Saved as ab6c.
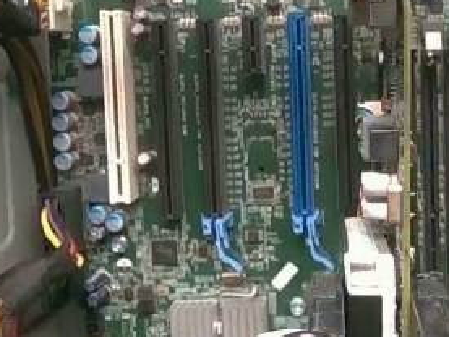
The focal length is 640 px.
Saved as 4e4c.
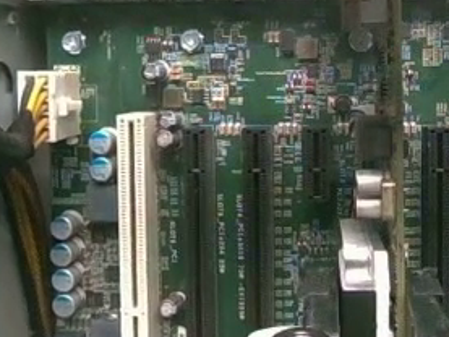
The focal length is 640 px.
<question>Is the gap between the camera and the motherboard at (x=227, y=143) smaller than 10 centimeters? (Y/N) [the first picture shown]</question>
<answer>N</answer>
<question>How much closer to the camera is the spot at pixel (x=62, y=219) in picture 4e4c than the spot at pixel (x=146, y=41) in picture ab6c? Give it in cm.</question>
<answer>6.3 centimeters</answer>
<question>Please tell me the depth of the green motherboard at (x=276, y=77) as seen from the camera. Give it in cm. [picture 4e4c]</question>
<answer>22.0 centimeters</answer>
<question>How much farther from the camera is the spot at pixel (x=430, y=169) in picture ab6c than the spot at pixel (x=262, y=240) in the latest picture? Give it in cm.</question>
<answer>5.5 centimeters</answer>
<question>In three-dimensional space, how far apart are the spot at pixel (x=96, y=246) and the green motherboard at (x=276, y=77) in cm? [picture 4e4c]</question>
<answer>8.8 centimeters</answer>
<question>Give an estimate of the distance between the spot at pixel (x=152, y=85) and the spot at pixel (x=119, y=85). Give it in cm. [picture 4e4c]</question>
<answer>1.2 centimeters</answer>
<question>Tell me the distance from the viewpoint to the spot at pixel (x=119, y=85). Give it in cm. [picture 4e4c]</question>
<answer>23.0 centimeters</answer>
